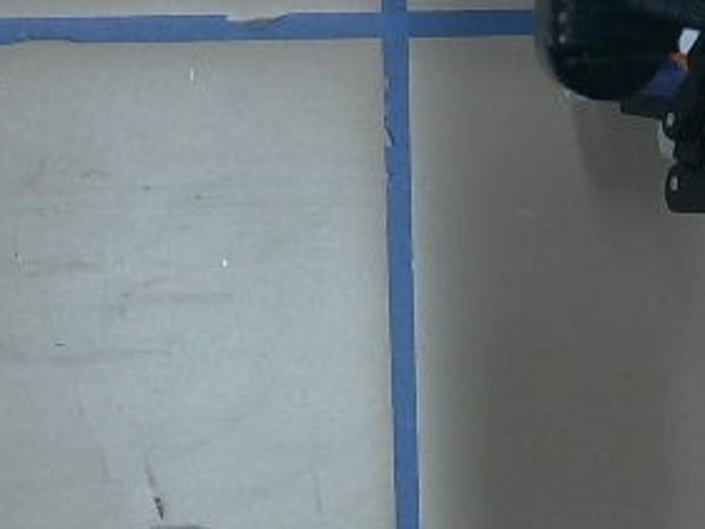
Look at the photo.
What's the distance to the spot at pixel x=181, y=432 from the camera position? approx. 0.484 m
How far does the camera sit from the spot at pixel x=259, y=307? approx. 0.471 m
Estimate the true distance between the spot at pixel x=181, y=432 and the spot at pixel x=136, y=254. approx. 0.075 m
